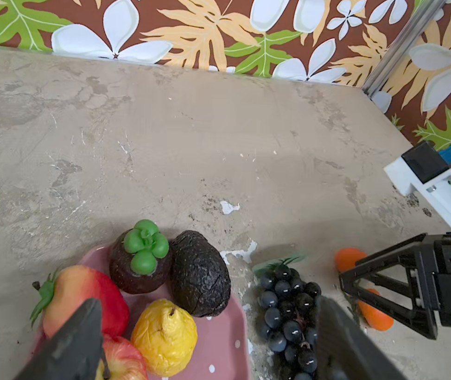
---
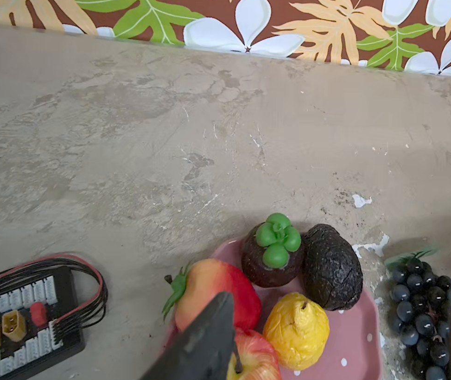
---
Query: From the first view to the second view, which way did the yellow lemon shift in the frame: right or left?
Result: right
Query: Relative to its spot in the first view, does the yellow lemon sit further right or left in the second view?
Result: right
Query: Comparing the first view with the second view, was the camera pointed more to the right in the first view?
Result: yes
